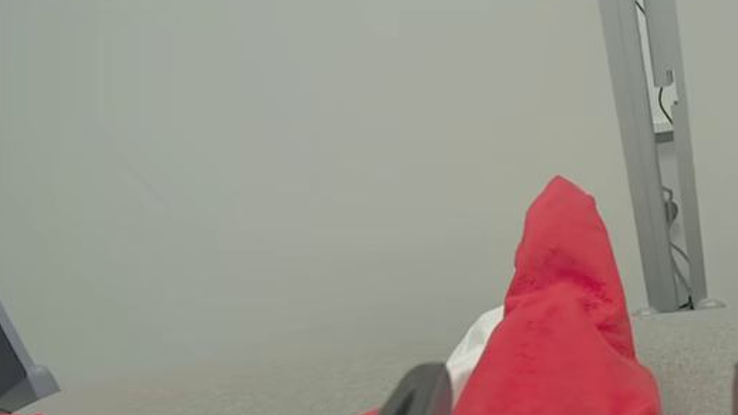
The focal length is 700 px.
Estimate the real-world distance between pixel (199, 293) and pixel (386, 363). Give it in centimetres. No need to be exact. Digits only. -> 58
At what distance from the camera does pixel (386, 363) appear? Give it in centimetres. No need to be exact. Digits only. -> 51
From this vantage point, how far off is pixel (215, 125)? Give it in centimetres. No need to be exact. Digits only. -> 95
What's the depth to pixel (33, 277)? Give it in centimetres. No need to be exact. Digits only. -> 117
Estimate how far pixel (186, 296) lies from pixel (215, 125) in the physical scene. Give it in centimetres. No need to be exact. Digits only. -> 25
